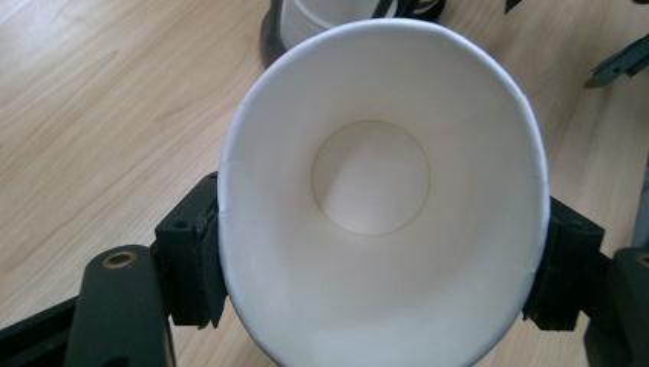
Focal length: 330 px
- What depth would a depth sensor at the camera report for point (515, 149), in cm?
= 7.6
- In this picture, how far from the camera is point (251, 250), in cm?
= 8.3
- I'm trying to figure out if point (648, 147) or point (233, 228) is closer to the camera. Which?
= point (233, 228)
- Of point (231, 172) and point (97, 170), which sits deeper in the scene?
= point (97, 170)
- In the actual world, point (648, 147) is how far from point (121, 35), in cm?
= 46.5
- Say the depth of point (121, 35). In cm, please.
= 23.9
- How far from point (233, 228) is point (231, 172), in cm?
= 1.3
